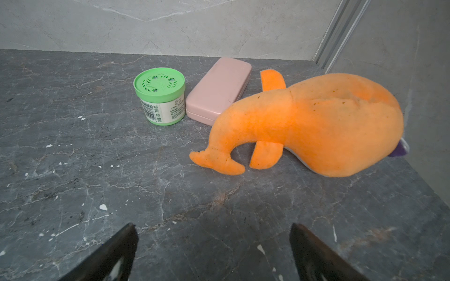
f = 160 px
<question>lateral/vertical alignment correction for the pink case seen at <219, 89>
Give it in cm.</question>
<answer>right by 0.2 centimetres, up by 4.5 centimetres</answer>
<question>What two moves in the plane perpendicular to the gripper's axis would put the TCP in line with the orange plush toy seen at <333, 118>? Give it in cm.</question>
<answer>right by 11.5 centimetres, up by 3.7 centimetres</answer>
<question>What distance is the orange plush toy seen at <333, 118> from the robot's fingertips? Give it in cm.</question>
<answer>14.9 centimetres</answer>
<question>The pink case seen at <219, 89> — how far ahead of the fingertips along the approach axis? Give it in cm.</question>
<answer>19.2 centimetres</answer>
